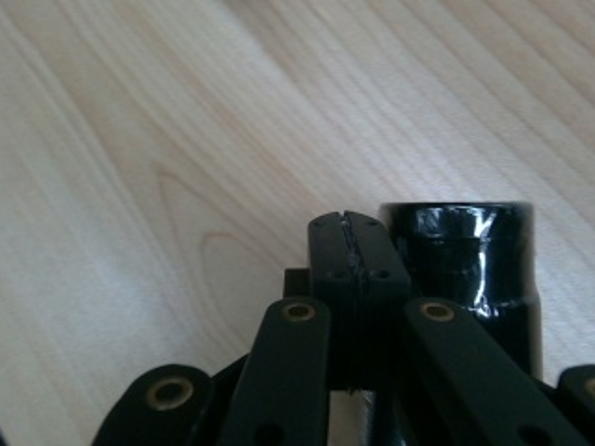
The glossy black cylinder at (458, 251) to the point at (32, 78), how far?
approximately 7 in
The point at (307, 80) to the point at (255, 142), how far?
approximately 1 in
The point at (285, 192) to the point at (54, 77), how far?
approximately 4 in
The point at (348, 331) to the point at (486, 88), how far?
approximately 4 in
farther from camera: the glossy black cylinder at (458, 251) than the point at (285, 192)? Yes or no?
no
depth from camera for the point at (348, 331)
approximately 3 in
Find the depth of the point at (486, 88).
approximately 5 in
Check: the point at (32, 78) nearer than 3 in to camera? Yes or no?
no
